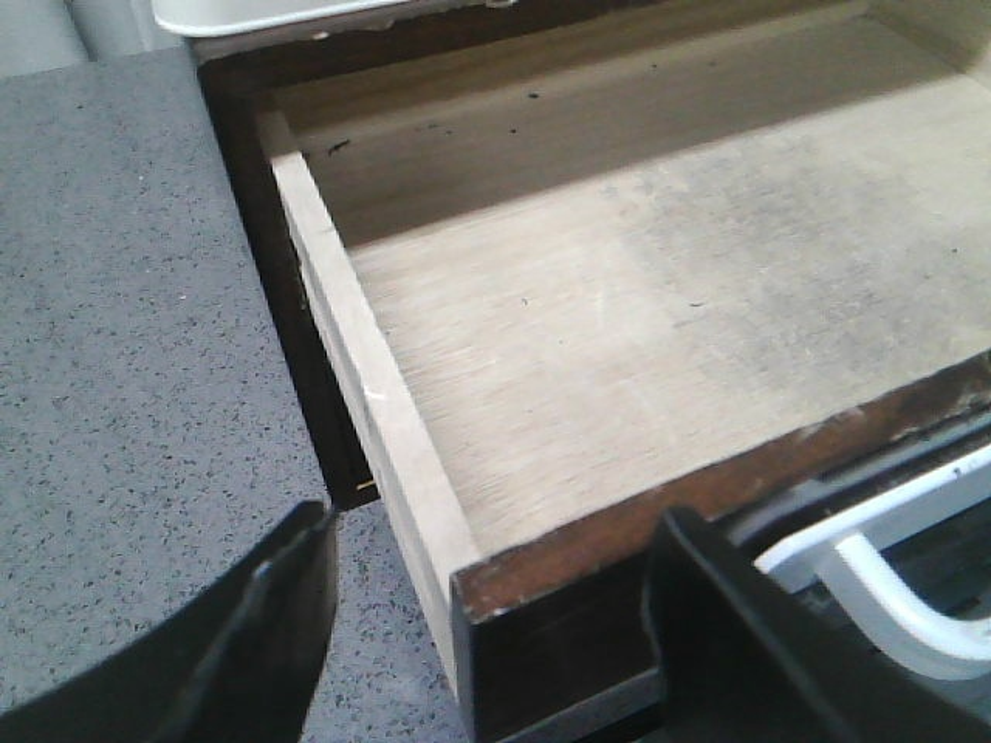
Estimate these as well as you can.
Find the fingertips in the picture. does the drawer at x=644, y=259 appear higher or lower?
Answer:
higher
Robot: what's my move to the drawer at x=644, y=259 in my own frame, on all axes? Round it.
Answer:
right by 6 cm, up by 0 cm, forward by 17 cm
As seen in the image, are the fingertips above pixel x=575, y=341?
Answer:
no
